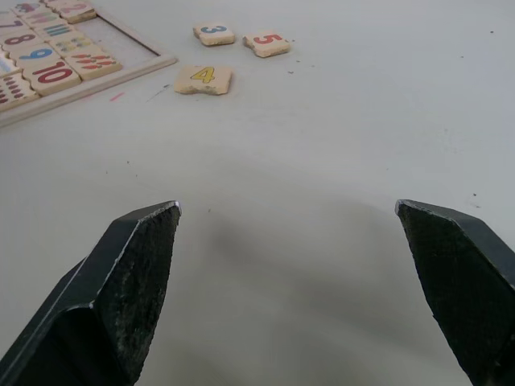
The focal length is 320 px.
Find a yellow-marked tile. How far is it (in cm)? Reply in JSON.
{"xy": [269, 43], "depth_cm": 23.8}
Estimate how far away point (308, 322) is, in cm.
10.0
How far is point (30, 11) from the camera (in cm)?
28.4
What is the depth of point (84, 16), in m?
0.280
